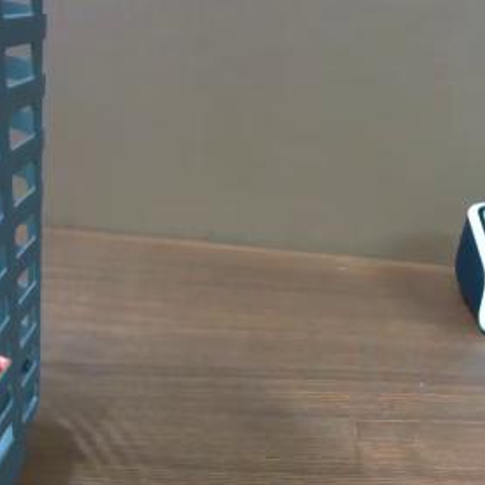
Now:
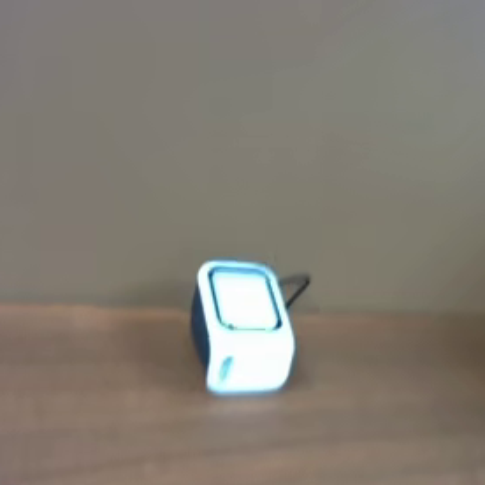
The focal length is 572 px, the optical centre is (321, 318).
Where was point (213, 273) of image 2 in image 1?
[484, 211]
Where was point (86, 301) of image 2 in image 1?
[349, 252]
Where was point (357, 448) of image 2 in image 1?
out of view
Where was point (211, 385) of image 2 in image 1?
[483, 323]
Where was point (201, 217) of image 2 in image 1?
[467, 161]
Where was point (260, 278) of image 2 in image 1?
out of view
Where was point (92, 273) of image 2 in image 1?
[356, 222]
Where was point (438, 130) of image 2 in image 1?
out of view
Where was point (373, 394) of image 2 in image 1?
out of view
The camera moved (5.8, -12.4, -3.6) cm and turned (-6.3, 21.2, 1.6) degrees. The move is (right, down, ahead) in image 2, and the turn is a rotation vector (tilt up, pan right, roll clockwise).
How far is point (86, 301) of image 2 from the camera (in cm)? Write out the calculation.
In image 1: (349, 252)
Lens distortion: small
Without the rotation = (349, 252) rotated by (6.3, -21.2, -1.6) degrees = (126, 183)
Shift in y = 183 - 301 = -118 px
Pixels from centre = 183 - 318 = -135 px
Depth = (focal length * move down - pixels from centre * move ahead) / shift = (572 * (-12.4) - (-135) * (-3.6)) / (-118) = (-7092.8 - 486) / (-118) = -7578.8 / (-118) = 64.2 cm
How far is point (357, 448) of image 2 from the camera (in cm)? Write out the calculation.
In image 1: out of view, so can't triangulate
Depth by eye: about 57.2 cm
